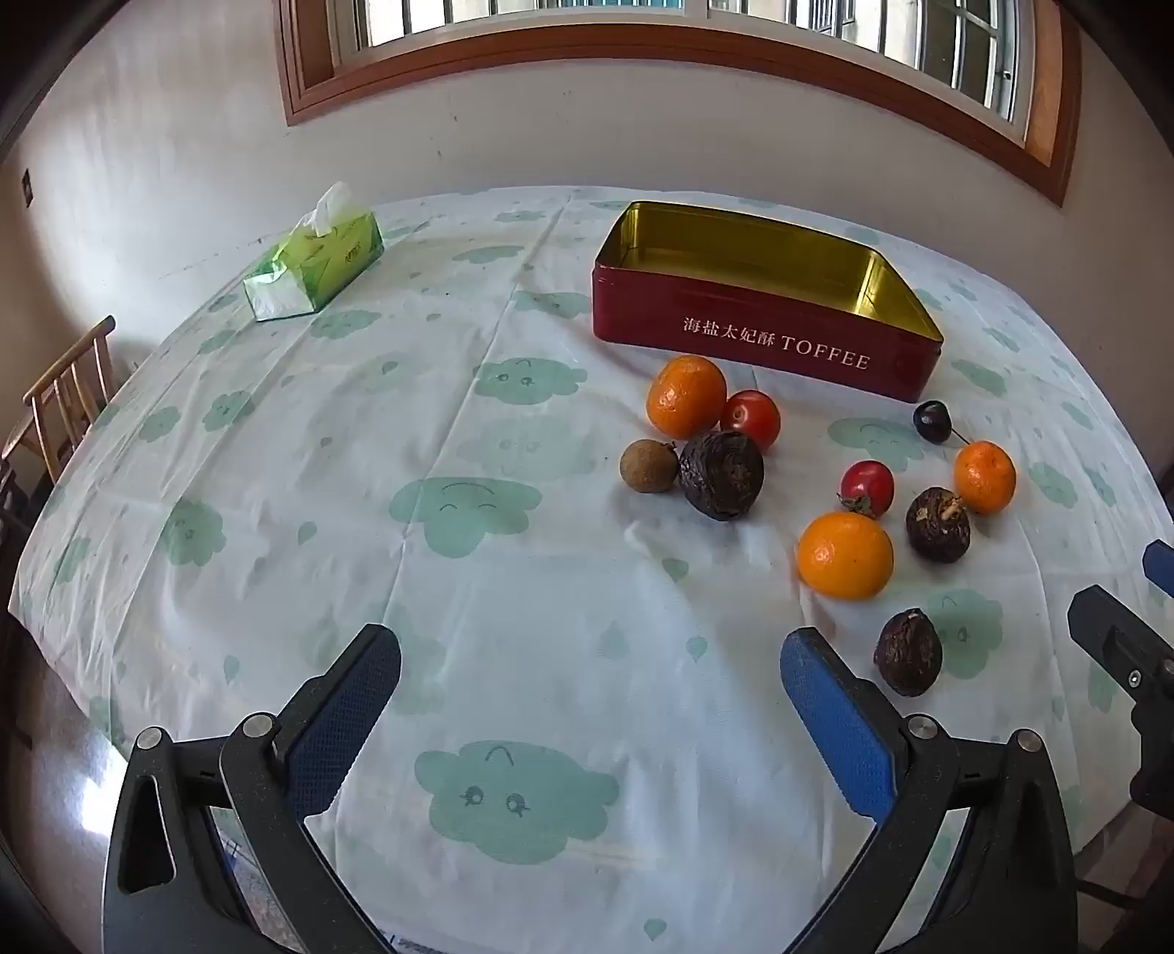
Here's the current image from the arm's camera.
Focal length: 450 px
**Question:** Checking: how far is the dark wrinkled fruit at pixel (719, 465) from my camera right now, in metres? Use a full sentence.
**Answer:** The depth of the dark wrinkled fruit at pixel (719, 465) is 0.181 m.

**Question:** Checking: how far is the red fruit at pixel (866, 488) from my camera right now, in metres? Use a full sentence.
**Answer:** The depth of the red fruit at pixel (866, 488) is 0.179 m.

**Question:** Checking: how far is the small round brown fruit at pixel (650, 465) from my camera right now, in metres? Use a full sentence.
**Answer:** The depth of the small round brown fruit at pixel (650, 465) is 0.189 m.

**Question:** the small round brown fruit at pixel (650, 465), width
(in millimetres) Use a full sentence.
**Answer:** The breadth of the small round brown fruit at pixel (650, 465) is about 25 mm.

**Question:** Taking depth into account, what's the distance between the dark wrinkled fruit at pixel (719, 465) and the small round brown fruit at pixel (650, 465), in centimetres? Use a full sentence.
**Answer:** The Euclidean distance from the dark wrinkled fruit at pixel (719, 465) to the small round brown fruit at pixel (650, 465) measures 2.9 cm.

